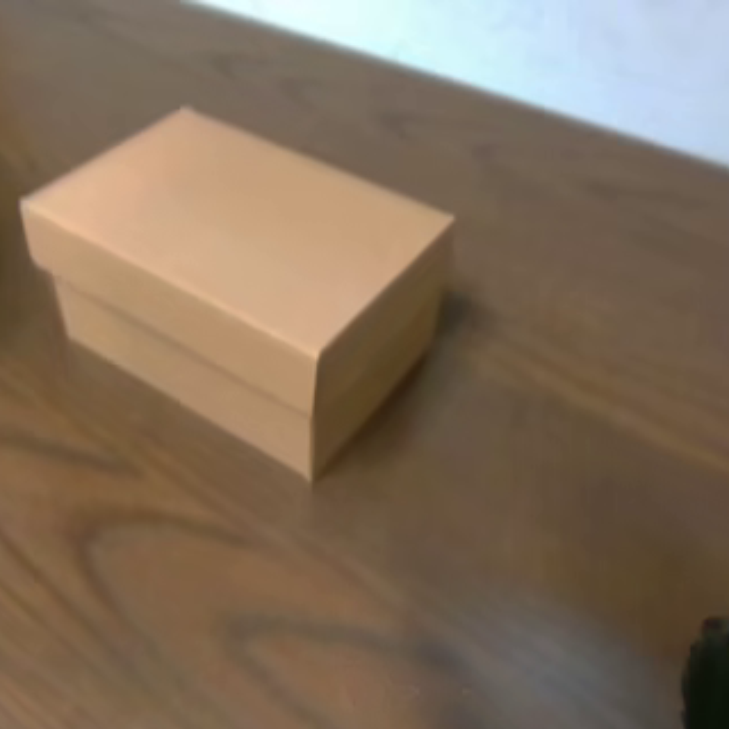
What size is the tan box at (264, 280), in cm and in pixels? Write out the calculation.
Physical span ≈ 21.7 cm
Edges: (75, 171), (408, 364)
Apparent span = sqrt((408 - 75)^2 + (364 - 171)^2) = 385 px
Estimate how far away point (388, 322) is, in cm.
38.3
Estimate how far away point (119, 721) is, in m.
0.323
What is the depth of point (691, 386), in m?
0.465
